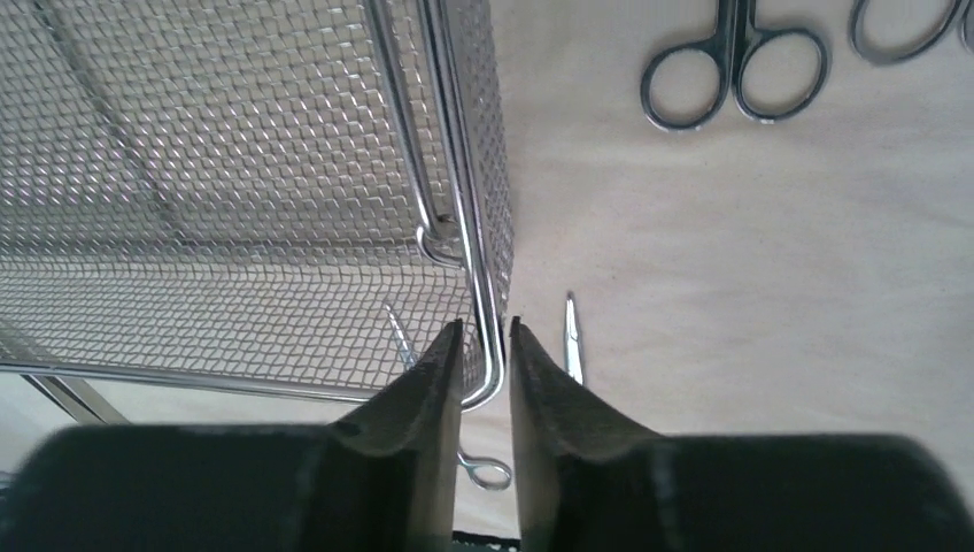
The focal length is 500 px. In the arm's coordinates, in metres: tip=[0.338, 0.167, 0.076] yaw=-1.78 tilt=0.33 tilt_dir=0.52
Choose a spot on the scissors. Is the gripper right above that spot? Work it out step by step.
Scissors: at (735, 40)
Where the gripper would land: (510, 256)
Offset right in the picture ≈ 0.060 m
Offset up in the picture ≈ 0.072 m
Picture right, in the arm's axes = (cos(yaw), sin(yaw)) = (cos(-1.78), sin(-1.78)) = (-0.208, -0.978)
Picture up, in the arm's axes = (-sin(yaw), cos(yaw)) = (0.978, -0.208)
Move = offset right × picture right + offset up × picture up = 0.060 × (-0.208, -0.978) + 0.072 × (0.978, -0.208) = (0.058, -0.074) m
Goal = tip + move = (0.338, 0.167) + (0.058, -0.074) = (0.396, 0.093) m
Length of the move = √(0.058² + (-0.074)²) = 0.094 m
Lined up (within 0.02 m)? 0.094 ≥ 0.02, so no
